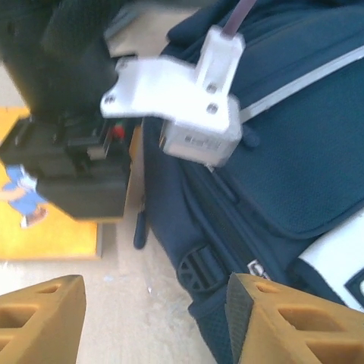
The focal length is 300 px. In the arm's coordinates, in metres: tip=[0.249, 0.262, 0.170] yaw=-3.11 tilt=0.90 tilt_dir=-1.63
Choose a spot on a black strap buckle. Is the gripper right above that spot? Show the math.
Black strap buckle: pixel (199, 267)
Spot straight below the gripper: (141, 309)
Gap right in the picture ≈ 0.037 m
Gap up in the picture ≈ 0.025 m
Picture right, in the arm's axes = (cos(yaw), sin(yaw)) = (cos(-3.11), sin(-3.11)) = (-1.000, -0.032)
Picture up, in the arm's axes = (-sin(yaw), cos(yaw)) = (0.032, -1.000)
Move = gap right × picture right + gap up × picture up = 0.037 × (-1.000, -0.032) + 0.025 × (0.032, -1.000) = (-0.036, -0.026) m
Goal = tip + move = (0.249, 0.262) + (-0.036, -0.026) = (0.213, 0.236) m
Length of the move = √((-0.036)² + (-0.026)²) = 0.044 m
Lined up (within 0.02 m)? 0.044 ≥ 0.02, so no
